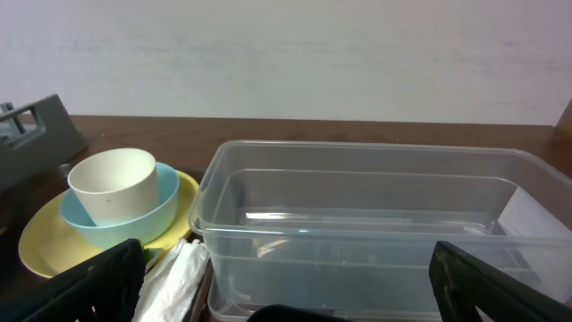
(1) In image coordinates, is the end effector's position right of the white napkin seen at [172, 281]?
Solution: yes
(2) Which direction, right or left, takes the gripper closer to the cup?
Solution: left
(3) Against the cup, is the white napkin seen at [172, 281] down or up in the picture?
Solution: down
